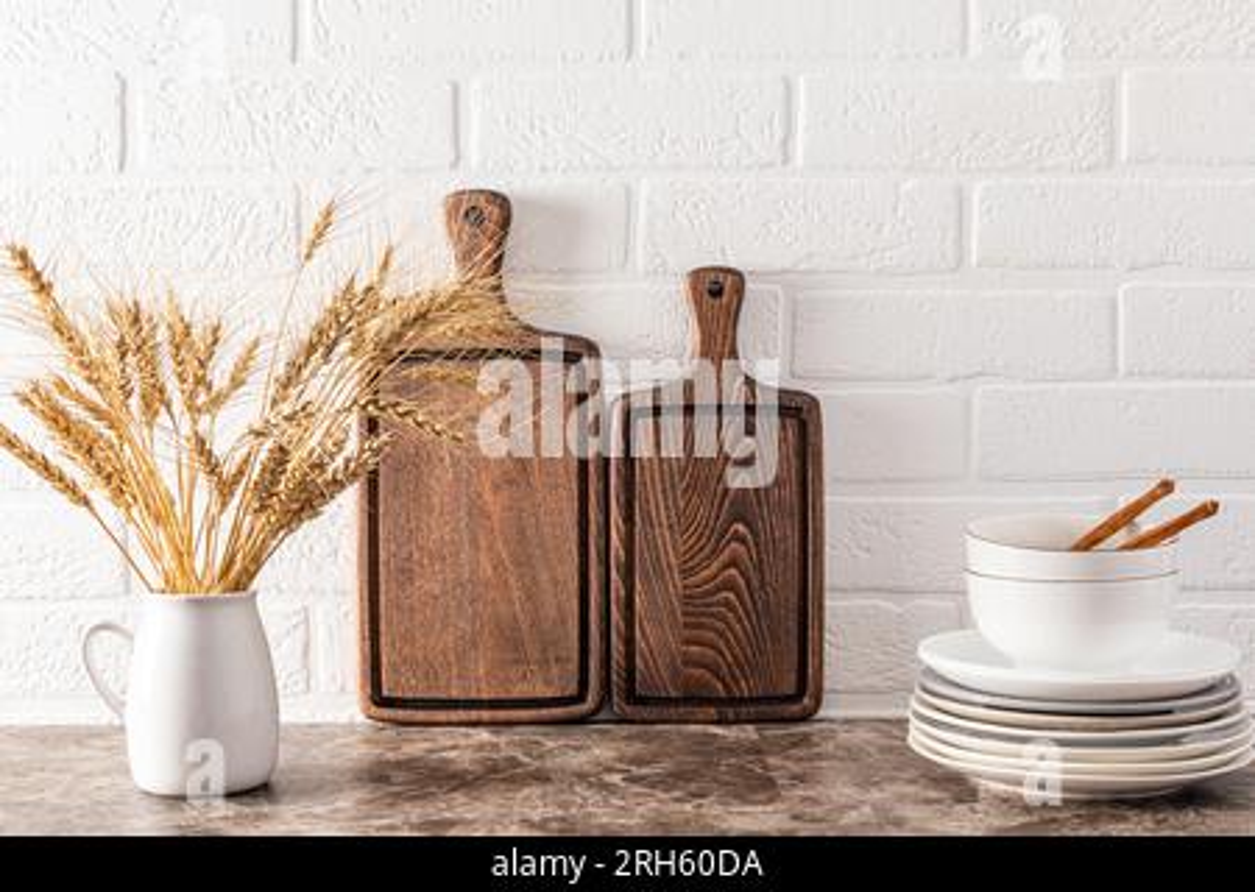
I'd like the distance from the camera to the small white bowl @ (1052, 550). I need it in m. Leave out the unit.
1.549
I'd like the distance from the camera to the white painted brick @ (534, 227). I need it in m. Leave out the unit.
1.761
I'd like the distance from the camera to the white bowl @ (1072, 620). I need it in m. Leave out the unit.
1.530
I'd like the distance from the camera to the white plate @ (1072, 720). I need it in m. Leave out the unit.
1.519
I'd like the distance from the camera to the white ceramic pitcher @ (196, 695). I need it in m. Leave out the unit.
1.543
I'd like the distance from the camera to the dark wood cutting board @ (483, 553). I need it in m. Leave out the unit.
1.736
